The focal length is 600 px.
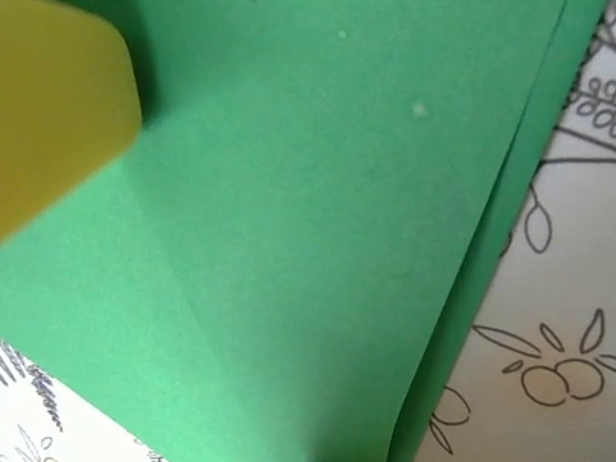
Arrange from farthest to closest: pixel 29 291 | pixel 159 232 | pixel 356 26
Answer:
pixel 29 291 > pixel 159 232 > pixel 356 26

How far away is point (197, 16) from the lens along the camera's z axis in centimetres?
7.3

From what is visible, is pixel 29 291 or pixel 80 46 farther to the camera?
pixel 29 291

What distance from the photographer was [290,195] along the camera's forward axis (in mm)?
74

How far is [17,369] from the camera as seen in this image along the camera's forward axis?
0.13 meters

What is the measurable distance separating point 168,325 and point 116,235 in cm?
1.6

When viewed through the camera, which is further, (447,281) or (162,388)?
(162,388)

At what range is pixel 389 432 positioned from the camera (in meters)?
0.08

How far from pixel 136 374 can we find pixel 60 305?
0.067ft

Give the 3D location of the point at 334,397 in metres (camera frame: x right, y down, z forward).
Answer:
(0.004, 0.023, 0.080)

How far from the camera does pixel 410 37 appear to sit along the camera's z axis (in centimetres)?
6.1

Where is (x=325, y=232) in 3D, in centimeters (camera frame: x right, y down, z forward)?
(0.2, 0.0, 7.3)

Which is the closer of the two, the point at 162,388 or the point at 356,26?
the point at 356,26

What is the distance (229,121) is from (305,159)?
0.46 inches

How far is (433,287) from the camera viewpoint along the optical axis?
6.7cm

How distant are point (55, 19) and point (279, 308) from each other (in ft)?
0.14

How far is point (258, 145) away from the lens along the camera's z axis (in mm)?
74

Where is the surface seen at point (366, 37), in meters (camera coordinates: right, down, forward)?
(0.006, -0.020, 0.063)

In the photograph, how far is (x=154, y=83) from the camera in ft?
0.26

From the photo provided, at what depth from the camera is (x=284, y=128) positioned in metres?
0.07

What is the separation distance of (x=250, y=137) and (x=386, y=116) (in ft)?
0.06

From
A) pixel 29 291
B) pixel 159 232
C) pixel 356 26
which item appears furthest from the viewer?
pixel 29 291
